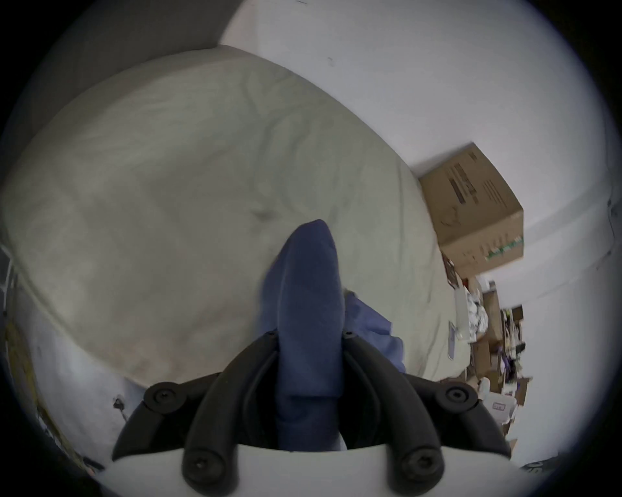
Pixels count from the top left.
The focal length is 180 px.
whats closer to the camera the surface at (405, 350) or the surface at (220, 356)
surface at (220, 356)
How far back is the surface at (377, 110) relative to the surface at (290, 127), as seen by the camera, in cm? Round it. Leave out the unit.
41
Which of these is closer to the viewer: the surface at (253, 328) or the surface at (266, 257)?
surface at (253, 328)
